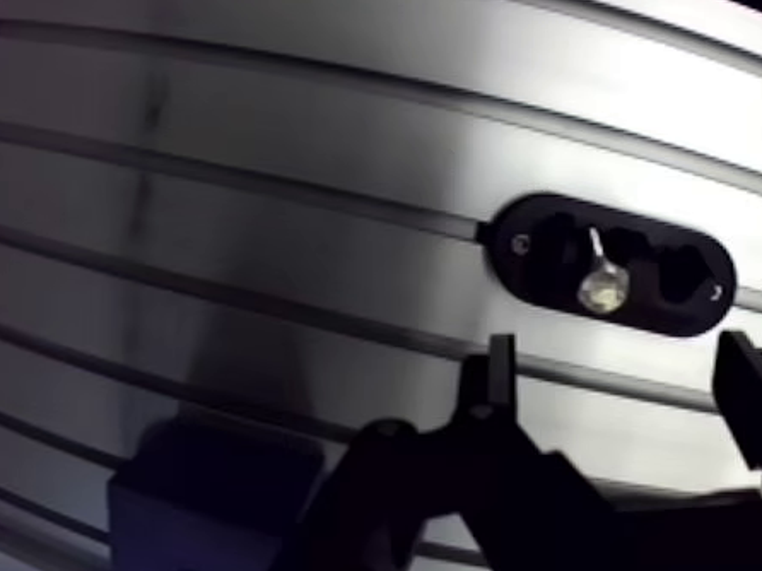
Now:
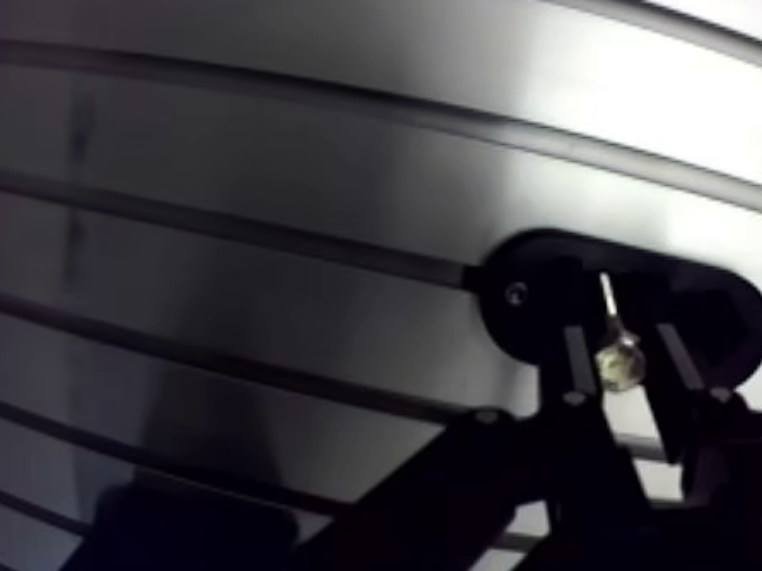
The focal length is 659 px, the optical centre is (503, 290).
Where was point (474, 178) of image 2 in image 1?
[487, 150]
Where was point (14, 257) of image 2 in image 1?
[84, 213]
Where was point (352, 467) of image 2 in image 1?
[376, 400]
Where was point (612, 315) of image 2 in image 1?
[598, 255]
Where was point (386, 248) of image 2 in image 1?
[413, 208]
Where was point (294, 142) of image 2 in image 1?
[340, 118]
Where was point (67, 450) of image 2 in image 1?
[117, 389]
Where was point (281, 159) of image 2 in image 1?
[328, 132]
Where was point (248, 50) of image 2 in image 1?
[304, 42]
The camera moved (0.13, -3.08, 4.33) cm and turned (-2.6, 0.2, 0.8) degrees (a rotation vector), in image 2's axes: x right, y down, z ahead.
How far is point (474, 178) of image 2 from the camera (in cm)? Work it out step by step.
Match in image 1: (487, 150)
Lens distortion: small
Corrected for the turn = (487, 150) rotated by (2.6, -0.2, -0.8) degrees = (482, 119)
Disparity in y = 119 - 178 = -59 px
Pixels from centre = 119 - 290 = -171 px
Depth = (focal length × move down - pixels from centre × move ahead) / disparity = (659 × (-3.08) - (-171) × 4.33) / (-59) = (-2029.72 - (-740.43)) / (-59) = -1289.29 / (-59) = 21.9 cm
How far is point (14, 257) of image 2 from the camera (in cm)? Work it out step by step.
Match in image 1: (84, 213)
Lens distortion: too large to triangulate
Depth by eye ≈ 20.6 cm
